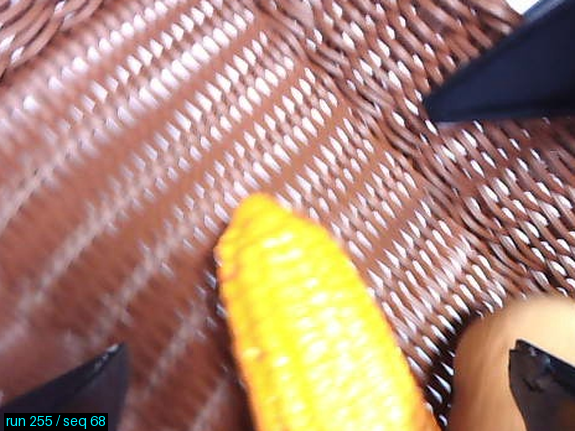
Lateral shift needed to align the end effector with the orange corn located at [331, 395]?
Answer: Right 0.3 centimeters.
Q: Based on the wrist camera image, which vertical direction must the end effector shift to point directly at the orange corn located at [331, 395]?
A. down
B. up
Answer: A.
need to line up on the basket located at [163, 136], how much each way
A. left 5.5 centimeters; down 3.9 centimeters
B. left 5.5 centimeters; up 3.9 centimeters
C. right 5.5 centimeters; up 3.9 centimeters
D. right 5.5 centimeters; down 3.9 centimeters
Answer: B.
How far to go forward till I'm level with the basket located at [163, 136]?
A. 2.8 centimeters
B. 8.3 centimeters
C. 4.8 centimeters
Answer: B.
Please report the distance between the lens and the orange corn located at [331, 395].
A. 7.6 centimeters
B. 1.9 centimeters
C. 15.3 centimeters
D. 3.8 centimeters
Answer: C.
